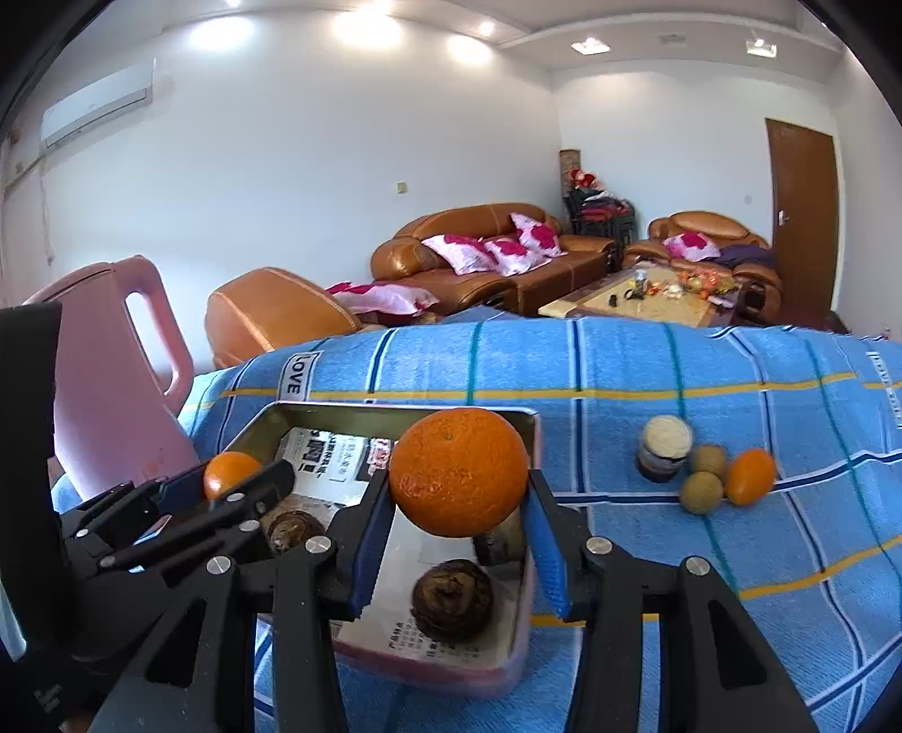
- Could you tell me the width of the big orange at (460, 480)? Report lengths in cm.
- Approximately 4.5 cm.
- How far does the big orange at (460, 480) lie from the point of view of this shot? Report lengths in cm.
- The camera is 9.9 cm from the big orange at (460, 480).
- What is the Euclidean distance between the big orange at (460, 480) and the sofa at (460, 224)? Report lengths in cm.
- roughly 267.0 cm
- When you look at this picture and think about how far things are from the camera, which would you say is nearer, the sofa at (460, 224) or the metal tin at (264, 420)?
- Closer: the metal tin
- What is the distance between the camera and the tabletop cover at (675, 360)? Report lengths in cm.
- Roughly 22.3 cm.
